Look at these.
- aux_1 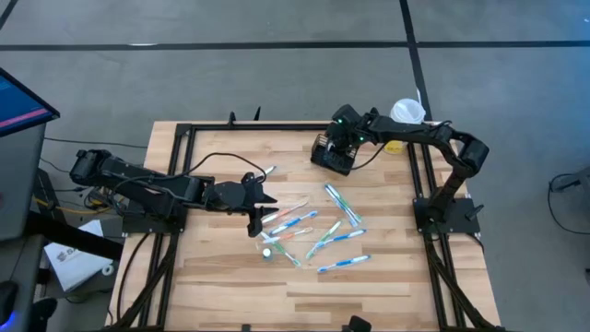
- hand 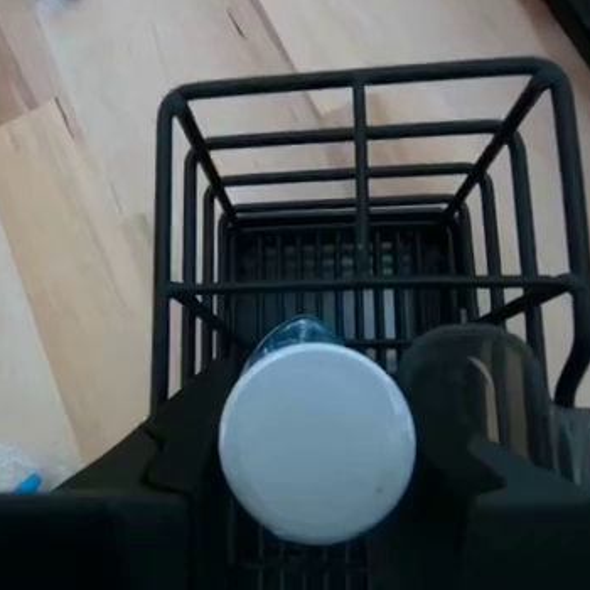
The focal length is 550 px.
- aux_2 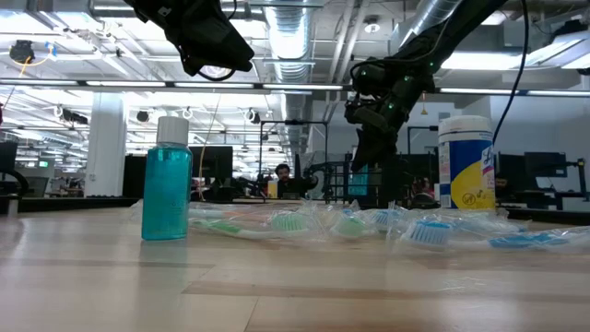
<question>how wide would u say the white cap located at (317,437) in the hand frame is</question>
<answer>2.3cm</answer>
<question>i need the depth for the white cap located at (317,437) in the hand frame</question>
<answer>6.3cm</answer>
